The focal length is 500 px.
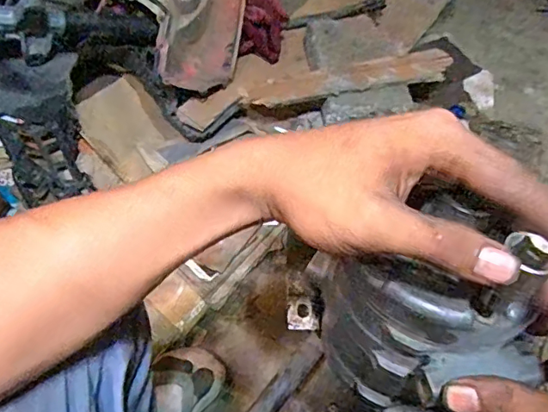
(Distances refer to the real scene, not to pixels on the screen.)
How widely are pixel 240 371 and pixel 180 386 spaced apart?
105 mm

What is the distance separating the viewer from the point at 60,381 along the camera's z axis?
0.965ft

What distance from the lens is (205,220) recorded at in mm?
249

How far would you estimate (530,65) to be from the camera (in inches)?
46.84

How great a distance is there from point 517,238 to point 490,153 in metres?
0.039

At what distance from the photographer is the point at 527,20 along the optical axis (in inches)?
48.20

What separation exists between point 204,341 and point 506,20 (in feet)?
3.385

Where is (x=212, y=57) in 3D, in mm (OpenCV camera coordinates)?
(-126, -299, 986)

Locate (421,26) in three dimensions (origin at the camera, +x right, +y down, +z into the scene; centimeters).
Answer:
(33.9, -41.8, 117.8)

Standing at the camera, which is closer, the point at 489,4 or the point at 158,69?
the point at 158,69

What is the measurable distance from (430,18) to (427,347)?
1107 millimetres

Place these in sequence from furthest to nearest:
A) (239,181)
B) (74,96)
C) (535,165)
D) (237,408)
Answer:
(535,165), (74,96), (237,408), (239,181)

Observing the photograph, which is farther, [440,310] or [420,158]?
[440,310]

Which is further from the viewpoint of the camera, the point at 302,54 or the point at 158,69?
the point at 302,54

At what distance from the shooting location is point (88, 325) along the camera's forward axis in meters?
0.251

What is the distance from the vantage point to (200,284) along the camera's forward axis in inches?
31.98

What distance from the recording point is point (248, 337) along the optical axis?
2.618 feet

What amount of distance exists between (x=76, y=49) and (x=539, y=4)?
108.0 cm

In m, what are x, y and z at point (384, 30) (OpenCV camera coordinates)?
(0.243, -0.388, 1.116)

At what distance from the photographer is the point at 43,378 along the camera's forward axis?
11.36 inches

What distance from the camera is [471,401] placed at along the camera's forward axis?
250 millimetres

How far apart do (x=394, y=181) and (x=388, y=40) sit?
95.4cm

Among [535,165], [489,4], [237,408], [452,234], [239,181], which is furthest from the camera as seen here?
[489,4]
